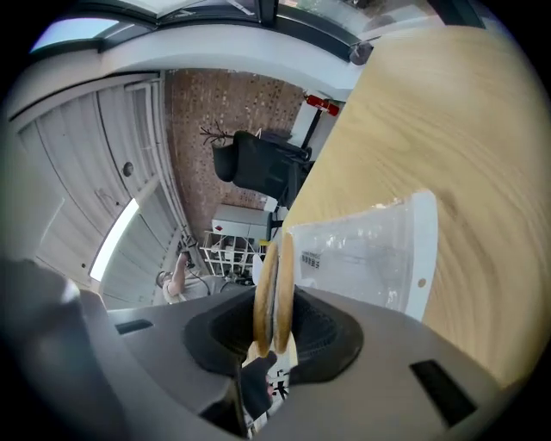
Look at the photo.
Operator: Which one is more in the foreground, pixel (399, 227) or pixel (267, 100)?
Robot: Pixel (399, 227).
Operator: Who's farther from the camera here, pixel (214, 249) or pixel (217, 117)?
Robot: Pixel (214, 249).
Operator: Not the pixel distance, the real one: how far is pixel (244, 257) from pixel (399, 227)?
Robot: 4.24 m.
